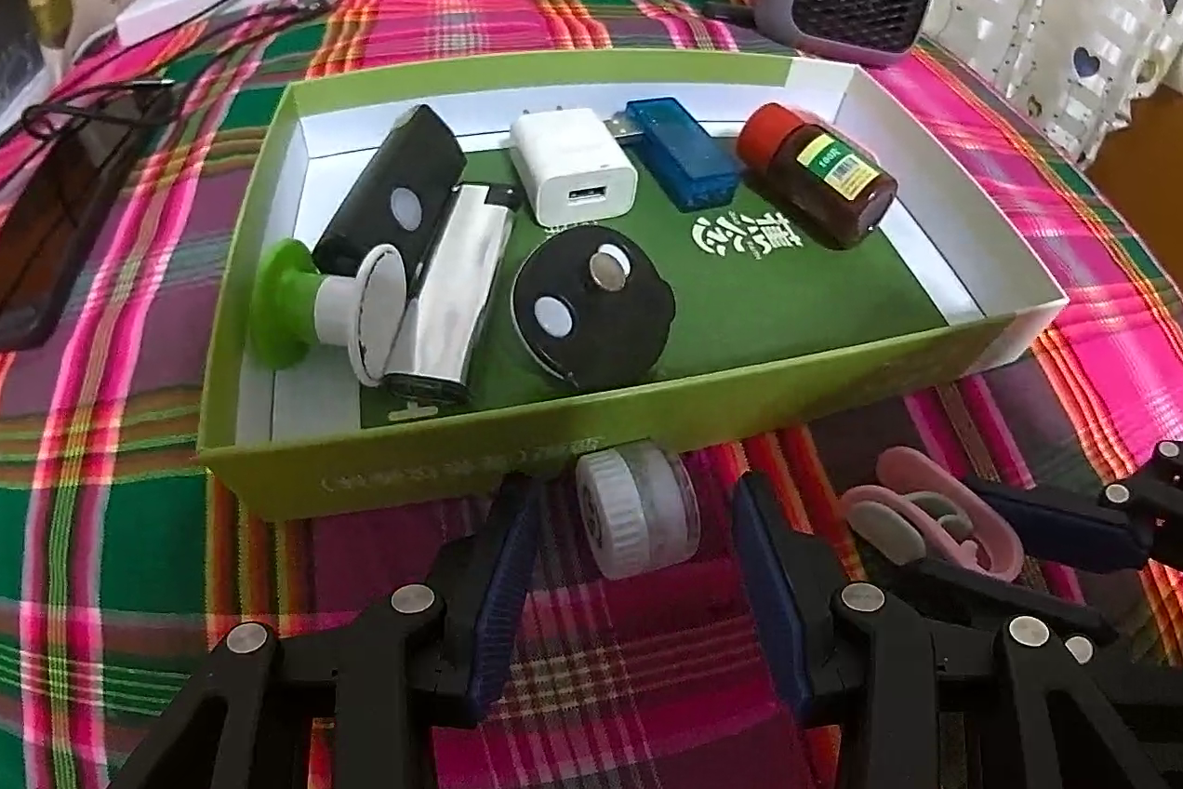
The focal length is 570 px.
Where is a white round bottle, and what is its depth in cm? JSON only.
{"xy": [637, 514], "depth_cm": 10.7}
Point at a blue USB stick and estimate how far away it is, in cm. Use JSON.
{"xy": [679, 160], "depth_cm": 18.7}
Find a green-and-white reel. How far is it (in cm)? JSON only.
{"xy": [307, 304], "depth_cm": 11.6}
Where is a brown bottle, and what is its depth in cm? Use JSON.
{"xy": [818, 174], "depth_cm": 17.8}
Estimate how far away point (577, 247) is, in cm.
14.2
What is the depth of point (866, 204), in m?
0.17
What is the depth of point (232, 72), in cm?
22.9
